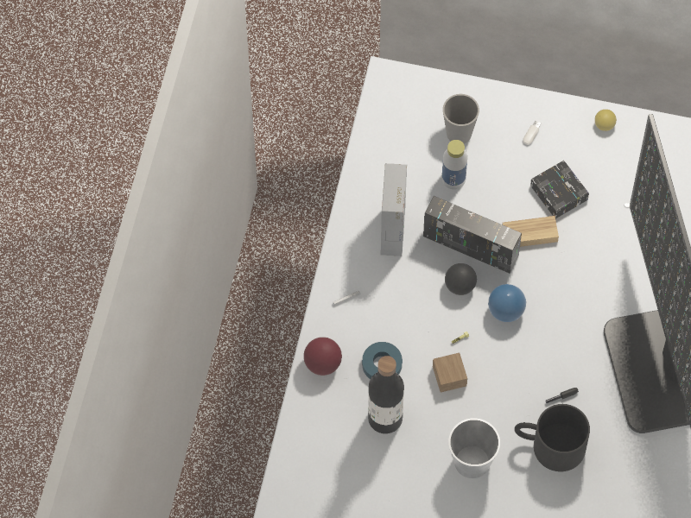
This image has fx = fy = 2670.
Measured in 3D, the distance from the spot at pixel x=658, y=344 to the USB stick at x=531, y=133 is 1.5 ft.
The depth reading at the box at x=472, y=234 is 15.3 ft.
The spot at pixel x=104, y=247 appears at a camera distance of 18.0 ft.
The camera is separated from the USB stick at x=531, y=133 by 15.9 ft.
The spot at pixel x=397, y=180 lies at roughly 15.2 ft from the camera.
